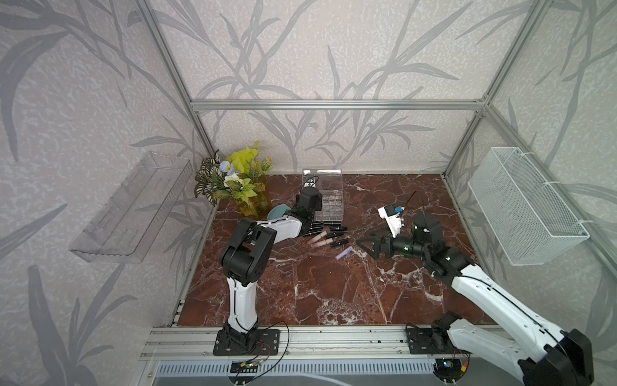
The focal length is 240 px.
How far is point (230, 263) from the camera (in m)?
0.530
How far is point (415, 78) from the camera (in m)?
0.913
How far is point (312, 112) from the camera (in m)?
1.018
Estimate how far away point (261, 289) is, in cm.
86.1
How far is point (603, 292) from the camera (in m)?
0.581
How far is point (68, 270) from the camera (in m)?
0.532
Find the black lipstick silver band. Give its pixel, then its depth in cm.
(335, 244), 96.7 cm
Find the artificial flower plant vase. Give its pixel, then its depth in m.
(240, 176), 0.908 m
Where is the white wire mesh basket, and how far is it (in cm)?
(535, 228), 61.7 cm
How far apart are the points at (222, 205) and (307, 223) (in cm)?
54.3
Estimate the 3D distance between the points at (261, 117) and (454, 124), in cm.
85.5
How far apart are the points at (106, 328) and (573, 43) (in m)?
1.474
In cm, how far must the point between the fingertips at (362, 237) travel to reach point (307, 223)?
18.3
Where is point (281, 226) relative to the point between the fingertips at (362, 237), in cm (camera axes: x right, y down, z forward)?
-23.5, -4.7, -10.3
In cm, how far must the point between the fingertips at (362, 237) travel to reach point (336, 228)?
28.1
